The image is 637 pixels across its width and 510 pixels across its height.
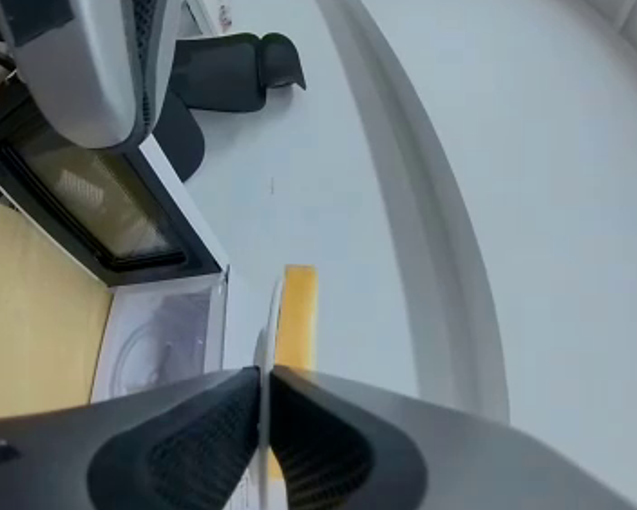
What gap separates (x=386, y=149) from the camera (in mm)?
919

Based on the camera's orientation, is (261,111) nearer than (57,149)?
No

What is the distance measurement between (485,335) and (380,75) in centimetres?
104.0

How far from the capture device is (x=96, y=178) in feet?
0.823

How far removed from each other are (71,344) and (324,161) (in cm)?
87.1

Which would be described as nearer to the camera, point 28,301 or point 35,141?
point 35,141

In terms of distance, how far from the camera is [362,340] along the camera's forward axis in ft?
2.443

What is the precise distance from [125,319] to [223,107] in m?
0.762

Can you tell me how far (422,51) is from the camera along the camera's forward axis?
846 millimetres

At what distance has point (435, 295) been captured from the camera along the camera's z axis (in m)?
0.768

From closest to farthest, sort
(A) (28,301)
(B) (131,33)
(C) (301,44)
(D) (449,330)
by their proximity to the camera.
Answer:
1. (B) (131,33)
2. (A) (28,301)
3. (D) (449,330)
4. (C) (301,44)

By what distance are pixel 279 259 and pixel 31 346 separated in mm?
652

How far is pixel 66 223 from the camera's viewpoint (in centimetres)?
29.0

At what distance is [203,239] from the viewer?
0.345m

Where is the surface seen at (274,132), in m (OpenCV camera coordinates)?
(-0.161, -0.472, 0.979)

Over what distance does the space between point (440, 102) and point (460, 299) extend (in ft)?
1.939

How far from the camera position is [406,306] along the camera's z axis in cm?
76.5

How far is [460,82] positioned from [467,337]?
79.7 centimetres

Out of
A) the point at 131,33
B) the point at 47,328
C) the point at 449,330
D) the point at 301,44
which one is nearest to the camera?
the point at 131,33

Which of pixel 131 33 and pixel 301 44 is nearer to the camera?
pixel 131 33

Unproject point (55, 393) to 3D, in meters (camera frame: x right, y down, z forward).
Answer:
(-0.384, 0.223, 0.275)

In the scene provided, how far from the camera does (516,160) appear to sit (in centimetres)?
69.2

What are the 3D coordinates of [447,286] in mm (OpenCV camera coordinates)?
(372, 92, 772)
